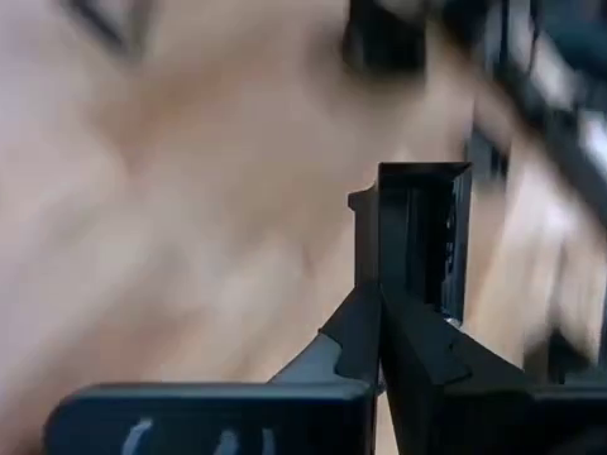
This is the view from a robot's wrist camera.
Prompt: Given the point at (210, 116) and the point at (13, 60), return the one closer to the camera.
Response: The point at (13, 60).

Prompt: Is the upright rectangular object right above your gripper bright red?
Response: No, it's black.

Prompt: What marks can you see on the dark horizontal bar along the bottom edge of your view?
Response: Pale, blurry reflections

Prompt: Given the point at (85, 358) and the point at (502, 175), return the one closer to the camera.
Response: The point at (85, 358).

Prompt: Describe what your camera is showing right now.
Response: Dark gripper parts fill the bottom of the view, and a glossy black, hollow-looking rectangular object stands upright just above them. Behind it is a blurry pale tan surface. Several out-of-focus dark shapes are scattered along the top and right.

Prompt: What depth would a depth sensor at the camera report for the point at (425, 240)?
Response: 133 millimetres.

